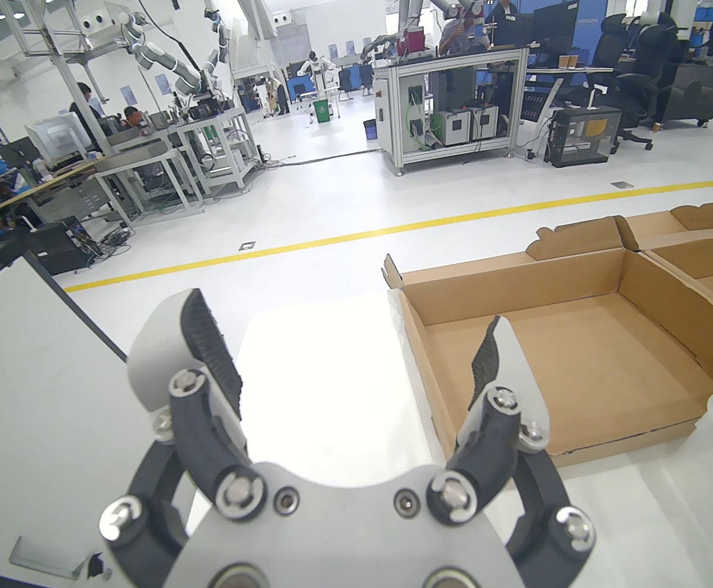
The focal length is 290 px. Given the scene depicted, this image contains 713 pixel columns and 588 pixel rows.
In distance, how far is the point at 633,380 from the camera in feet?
0.97

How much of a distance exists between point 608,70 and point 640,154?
33.96 inches

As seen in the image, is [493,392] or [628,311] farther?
[628,311]

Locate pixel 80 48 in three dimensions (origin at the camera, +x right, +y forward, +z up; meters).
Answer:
(-3.214, 2.891, 2.884)

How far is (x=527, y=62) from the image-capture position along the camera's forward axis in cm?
259.6

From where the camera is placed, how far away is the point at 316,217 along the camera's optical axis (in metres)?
2.50

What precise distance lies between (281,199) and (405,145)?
139.1 centimetres

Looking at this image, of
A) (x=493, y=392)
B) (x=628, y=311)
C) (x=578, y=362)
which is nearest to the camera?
(x=493, y=392)

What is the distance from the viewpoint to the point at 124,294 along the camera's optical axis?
6.700ft

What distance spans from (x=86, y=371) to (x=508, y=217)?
2.30m

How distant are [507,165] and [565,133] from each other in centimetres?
50.6

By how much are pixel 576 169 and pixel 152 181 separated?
465.1cm

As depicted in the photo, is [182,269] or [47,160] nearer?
[182,269]

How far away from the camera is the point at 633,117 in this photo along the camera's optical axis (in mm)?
2739

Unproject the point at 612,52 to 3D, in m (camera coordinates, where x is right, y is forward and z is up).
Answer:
(2.774, 2.870, 2.617)

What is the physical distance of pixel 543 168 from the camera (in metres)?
2.58

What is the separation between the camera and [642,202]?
1.96 meters

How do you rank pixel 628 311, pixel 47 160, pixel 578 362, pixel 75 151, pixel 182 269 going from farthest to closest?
pixel 75 151, pixel 47 160, pixel 182 269, pixel 628 311, pixel 578 362

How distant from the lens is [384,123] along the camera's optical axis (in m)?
2.93

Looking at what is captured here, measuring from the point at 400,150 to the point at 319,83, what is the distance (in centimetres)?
447.1

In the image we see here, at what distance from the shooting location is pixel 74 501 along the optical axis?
0.37 meters

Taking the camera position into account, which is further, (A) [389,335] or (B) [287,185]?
(B) [287,185]

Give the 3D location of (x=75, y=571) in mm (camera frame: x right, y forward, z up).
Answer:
(-410, 329, -405)
